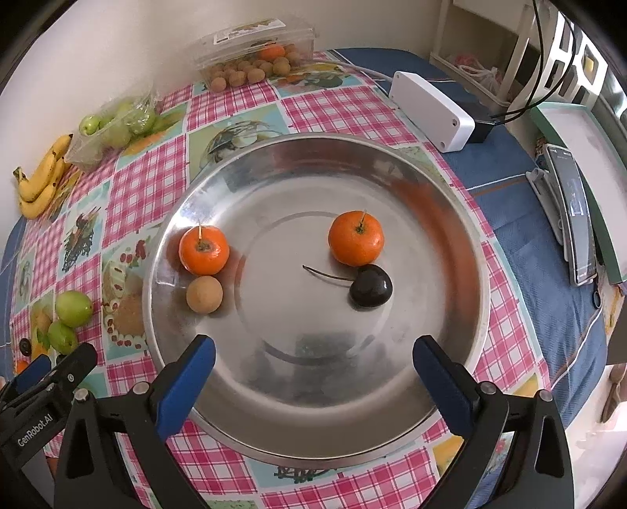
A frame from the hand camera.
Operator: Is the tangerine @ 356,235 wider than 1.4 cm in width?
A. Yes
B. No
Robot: A.
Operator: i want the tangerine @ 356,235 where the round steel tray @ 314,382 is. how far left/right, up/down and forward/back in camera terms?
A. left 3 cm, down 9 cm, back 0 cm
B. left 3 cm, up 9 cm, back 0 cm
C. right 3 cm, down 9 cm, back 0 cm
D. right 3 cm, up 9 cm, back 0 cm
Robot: A.
